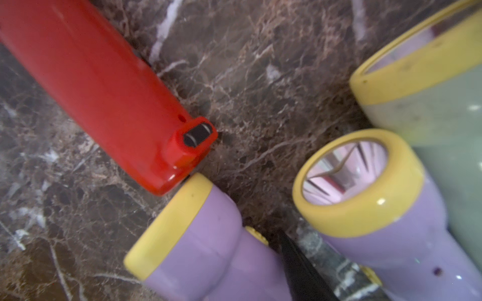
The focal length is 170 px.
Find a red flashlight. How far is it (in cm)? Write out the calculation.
Location: (71, 49)
Opposite edges: (68, 113), (131, 50)
Apparent size = √((131 - 68)² + (113 - 50)²) = 89 px
True size ≈ 3.5 cm
Depth = focal length · true size / apparent size = 170 · 3.5 / 89 = 6.7 cm
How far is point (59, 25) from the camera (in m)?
0.063
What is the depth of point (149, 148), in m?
0.068
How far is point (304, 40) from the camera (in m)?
0.085
